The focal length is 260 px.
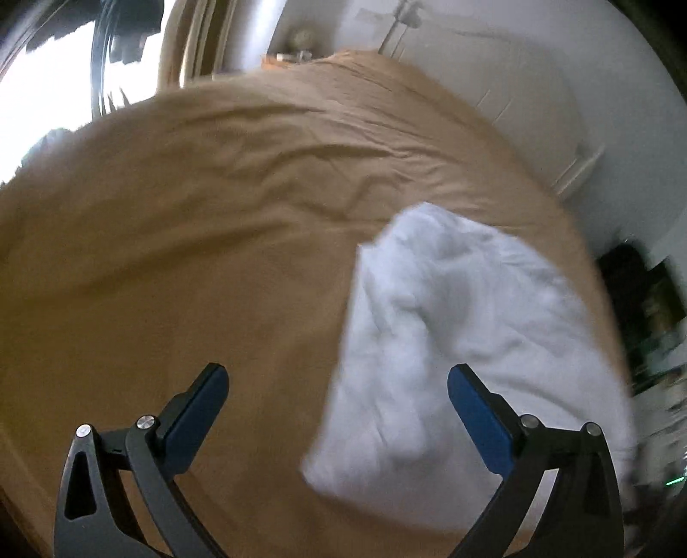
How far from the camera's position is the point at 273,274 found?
0.676 ft

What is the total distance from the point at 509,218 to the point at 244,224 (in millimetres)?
535

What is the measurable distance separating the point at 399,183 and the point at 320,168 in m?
0.12

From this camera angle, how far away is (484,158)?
2.141ft

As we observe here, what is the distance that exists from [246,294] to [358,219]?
5.92 inches

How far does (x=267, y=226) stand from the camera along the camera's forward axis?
22.9 centimetres

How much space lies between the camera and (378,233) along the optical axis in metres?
0.28

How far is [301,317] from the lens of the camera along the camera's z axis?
19.6 centimetres

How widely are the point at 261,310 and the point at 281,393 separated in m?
0.06

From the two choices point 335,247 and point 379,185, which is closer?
point 335,247

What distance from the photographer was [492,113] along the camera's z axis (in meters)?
0.99

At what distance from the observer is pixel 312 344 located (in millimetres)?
188

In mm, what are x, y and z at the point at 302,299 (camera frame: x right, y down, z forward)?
(-28, 8, 204)

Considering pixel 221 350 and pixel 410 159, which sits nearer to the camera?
pixel 221 350

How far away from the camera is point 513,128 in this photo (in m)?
0.99

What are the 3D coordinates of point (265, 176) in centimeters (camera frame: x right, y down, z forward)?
(-8.1, -12.4, 26.4)

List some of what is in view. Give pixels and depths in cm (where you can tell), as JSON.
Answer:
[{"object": "white furniture", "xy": [515, 94]}, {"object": "white garment", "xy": [455, 344]}, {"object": "tan bed cover", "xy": [193, 240], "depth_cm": 19.4}]
